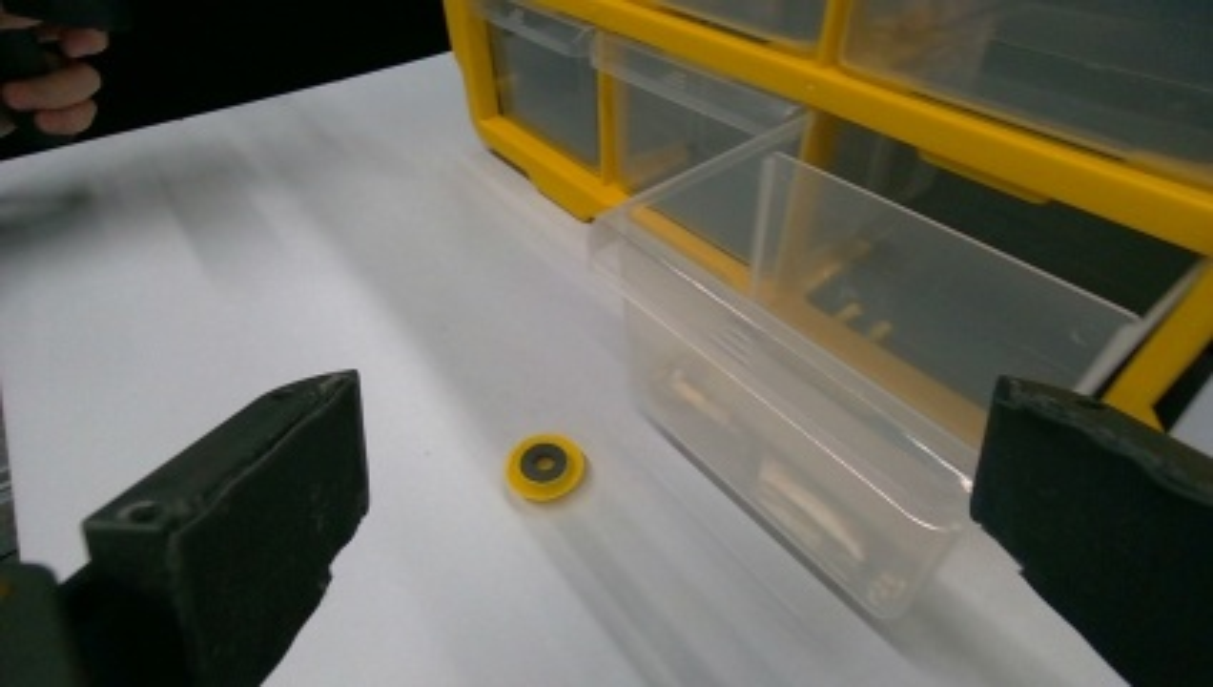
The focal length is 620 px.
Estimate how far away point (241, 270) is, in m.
0.337
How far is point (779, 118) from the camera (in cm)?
22.5
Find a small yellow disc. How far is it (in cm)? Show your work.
Location: (544, 468)
Endpoints: (507, 468), (585, 468)
Size in pixels = 585 - 507 = 78 px
Physical size ~ 2.9 cm
Depth = focal length * physical size / size in pixels = 620 * 2.9 / 78 = 23.1 cm
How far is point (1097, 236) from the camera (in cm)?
17.2
